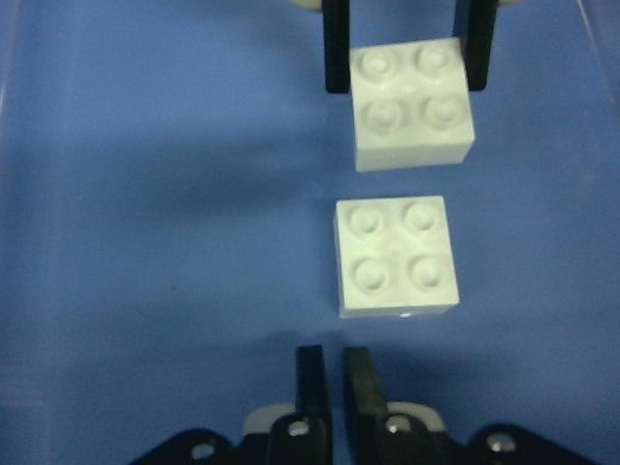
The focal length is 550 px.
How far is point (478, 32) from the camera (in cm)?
14.6
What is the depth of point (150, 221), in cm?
18.0
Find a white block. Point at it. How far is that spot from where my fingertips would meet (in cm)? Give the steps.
Where the fingertips would meet: at (332, 380), depth ≈ 16.0 cm
White block: at (396, 267), depth ≈ 15.0 cm
Ahead = object depth - fingertip depth = 15.0 - 16.0 = -1.0 cm
Right of the fingertips ≈ 1.7 cm
Down from the fingertips ≈ -3.5 cm
Straight-line distance = sqrt(ahead^2 + right^2 + down^2) = sqrt((-1.0)^2 + 1.7^2 + (-3.5)^2) = 4.0 cm
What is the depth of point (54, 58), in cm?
20.5
